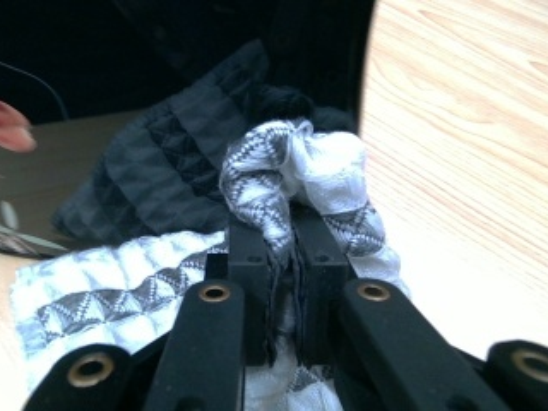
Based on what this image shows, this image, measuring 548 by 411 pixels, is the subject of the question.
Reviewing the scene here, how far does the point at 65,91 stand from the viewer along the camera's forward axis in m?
0.095

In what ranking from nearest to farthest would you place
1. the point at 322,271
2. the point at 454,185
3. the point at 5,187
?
the point at 322,271, the point at 5,187, the point at 454,185

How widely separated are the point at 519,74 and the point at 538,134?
4.6 cm

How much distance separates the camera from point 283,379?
0.086m

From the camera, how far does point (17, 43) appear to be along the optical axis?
0.084 metres

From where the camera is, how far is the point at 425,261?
167 mm

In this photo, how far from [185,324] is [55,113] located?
7.7 cm

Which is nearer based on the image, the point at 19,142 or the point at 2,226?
the point at 19,142

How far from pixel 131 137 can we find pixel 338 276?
2.87 inches

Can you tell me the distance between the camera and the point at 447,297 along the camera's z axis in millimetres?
159

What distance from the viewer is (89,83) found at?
0.094 m

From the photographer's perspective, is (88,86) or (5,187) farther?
(5,187)

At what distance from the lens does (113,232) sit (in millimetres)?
120

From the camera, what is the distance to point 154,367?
0.061 metres

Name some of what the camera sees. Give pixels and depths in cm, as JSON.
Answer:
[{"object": "cloth", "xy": [290, 172], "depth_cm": 8.7}, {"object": "shiny tray", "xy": [93, 59], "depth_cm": 8.9}]

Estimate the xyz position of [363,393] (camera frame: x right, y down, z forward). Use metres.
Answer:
(0.015, 0.032, 0.065)

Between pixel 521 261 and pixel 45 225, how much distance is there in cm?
19.8

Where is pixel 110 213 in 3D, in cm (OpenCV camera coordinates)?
(-5.2, 0.2, 11.4)
